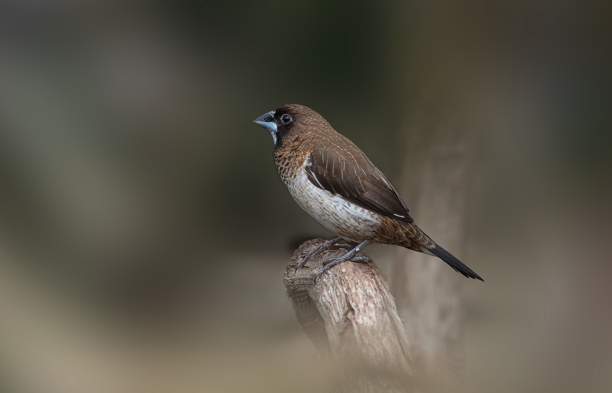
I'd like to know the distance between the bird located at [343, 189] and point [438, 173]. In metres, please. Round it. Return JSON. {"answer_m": 0.08}
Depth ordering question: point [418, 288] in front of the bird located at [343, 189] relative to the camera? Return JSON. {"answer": false}
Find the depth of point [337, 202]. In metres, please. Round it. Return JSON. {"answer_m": 0.17}
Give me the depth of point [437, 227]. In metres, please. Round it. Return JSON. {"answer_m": 0.22}
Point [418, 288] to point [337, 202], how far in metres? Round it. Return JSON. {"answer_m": 0.08}
